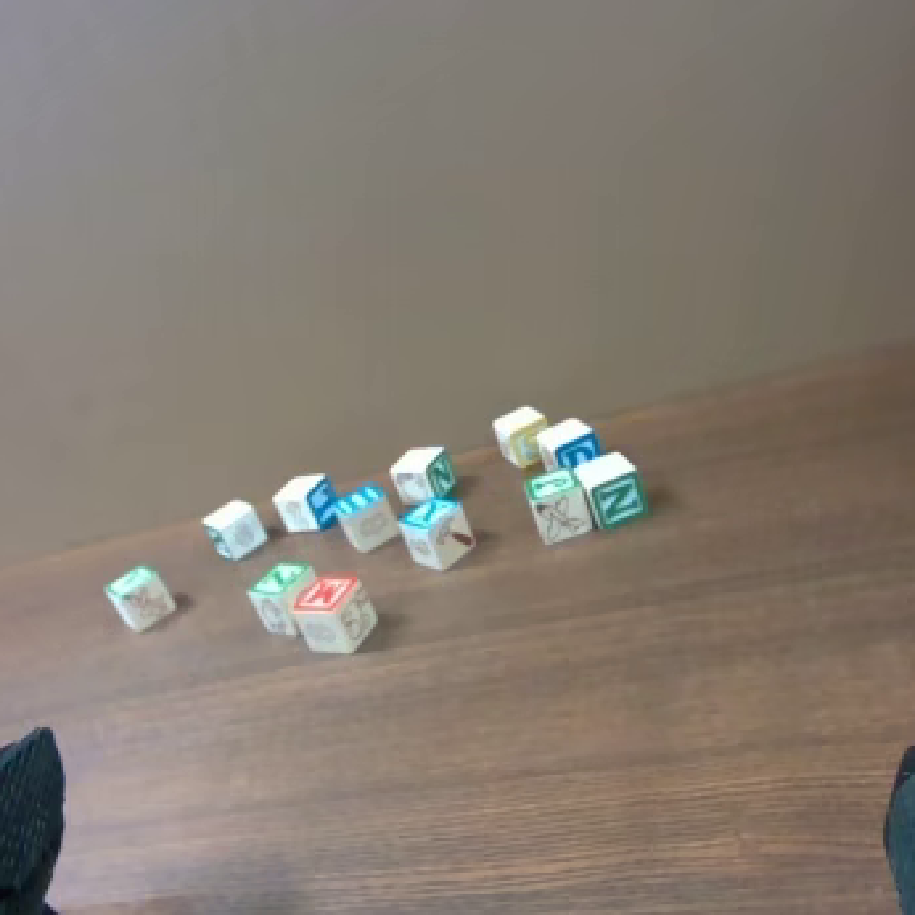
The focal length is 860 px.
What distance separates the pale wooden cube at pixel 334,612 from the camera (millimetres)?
Depth: 452 mm.
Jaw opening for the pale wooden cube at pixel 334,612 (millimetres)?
Looks like 39 mm.
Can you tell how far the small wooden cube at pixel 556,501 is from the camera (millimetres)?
Maybe 485 mm.
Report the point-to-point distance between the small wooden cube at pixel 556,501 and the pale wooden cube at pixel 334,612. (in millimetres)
The distance is about 137 mm.
